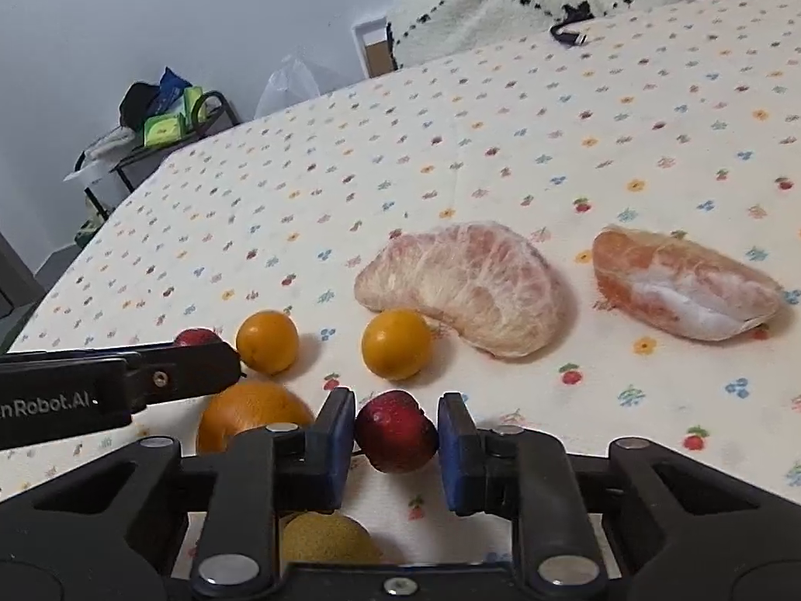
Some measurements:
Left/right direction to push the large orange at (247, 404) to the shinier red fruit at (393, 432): right.
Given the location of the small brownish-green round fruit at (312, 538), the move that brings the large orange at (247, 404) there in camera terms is 2.2 cm to the right, 3.0 cm down and 2.5 cm back.
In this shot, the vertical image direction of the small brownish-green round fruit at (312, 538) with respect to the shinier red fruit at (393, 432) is down.
